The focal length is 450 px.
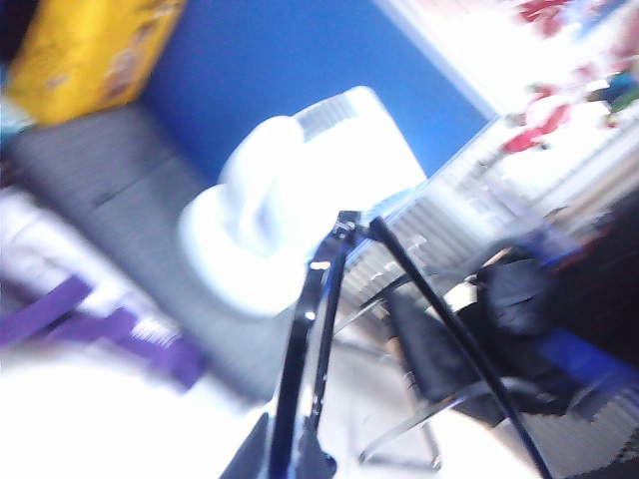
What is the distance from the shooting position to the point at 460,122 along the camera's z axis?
2.115ft

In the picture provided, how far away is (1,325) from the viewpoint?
0.367m

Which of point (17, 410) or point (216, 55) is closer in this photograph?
point (17, 410)

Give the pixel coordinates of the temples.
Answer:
(454, 339)

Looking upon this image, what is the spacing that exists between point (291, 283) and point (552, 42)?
1395 mm

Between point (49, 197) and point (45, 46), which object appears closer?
point (49, 197)

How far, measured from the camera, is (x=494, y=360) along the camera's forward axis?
155.3 centimetres

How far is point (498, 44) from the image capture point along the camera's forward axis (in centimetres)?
156.3

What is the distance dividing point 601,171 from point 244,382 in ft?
5.270

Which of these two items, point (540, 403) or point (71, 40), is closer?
point (71, 40)

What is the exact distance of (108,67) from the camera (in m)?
0.571

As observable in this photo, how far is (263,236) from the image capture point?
0.587m

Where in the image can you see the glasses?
(319, 329)

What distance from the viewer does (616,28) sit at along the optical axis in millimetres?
1477

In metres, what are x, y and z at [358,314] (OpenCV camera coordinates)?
(0.122, 0.292, 1.777)

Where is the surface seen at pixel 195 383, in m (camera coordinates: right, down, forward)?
(-0.157, 0.169, 0.538)

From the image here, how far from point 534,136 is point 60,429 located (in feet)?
5.497

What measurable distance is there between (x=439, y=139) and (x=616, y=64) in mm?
1252

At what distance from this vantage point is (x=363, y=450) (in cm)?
151.7
